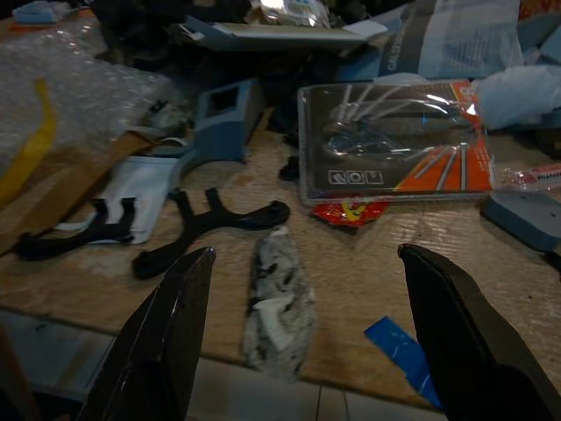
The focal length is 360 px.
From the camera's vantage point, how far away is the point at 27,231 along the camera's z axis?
0.691 feet

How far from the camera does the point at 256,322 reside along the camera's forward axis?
0.156 m

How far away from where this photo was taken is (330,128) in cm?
24.1

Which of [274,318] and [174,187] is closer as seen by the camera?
[274,318]

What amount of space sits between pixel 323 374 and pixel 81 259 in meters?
0.142

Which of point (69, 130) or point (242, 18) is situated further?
point (242, 18)

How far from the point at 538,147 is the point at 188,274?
0.881ft

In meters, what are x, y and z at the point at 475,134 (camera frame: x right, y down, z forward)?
(0.129, -0.046, 0.236)

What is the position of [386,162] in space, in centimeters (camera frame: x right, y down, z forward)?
(6.8, -2.6, 22.7)

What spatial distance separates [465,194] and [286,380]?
15.0 centimetres

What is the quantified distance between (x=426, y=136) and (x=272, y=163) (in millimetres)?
105

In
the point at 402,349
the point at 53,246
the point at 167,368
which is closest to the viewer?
the point at 167,368

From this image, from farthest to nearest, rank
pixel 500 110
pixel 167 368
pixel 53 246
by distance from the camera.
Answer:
1. pixel 500 110
2. pixel 53 246
3. pixel 167 368

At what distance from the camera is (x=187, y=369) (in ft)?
0.263

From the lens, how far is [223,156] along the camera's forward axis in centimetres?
26.1

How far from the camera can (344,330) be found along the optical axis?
0.520ft

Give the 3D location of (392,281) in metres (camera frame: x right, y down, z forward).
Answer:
(0.055, 0.038, 0.175)

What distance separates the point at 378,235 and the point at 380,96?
0.108m

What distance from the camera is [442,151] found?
0.756 ft

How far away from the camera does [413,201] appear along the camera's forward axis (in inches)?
8.49

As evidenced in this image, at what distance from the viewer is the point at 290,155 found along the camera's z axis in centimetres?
25.8

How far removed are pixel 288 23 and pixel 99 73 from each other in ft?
0.676

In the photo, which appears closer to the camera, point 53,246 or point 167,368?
point 167,368
